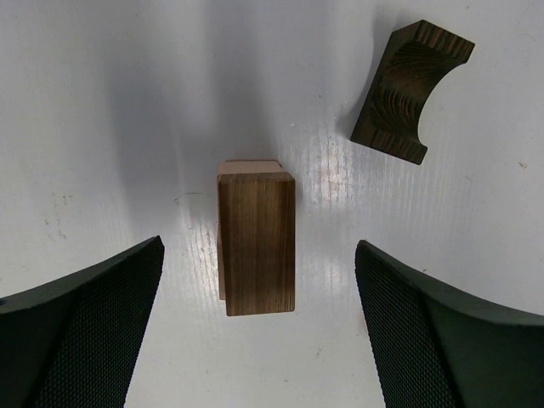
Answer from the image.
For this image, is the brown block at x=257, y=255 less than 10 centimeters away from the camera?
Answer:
No.
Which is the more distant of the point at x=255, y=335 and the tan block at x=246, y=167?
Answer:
Looks like the point at x=255, y=335.
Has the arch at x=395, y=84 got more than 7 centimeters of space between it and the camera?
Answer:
Yes.
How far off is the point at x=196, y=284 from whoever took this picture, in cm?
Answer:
I'd estimate 20.2 centimeters.
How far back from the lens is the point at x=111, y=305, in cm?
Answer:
Roughly 10.2 centimeters from the viewpoint.
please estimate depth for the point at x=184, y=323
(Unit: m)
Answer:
Estimated at 0.209 meters.
